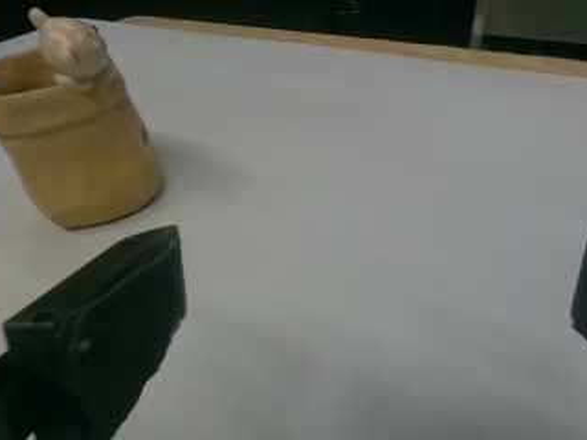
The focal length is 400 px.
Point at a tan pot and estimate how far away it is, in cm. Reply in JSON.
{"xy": [70, 132], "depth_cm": 19.3}
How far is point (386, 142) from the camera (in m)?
0.28
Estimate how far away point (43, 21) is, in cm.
17.4
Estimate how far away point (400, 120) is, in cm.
30.1
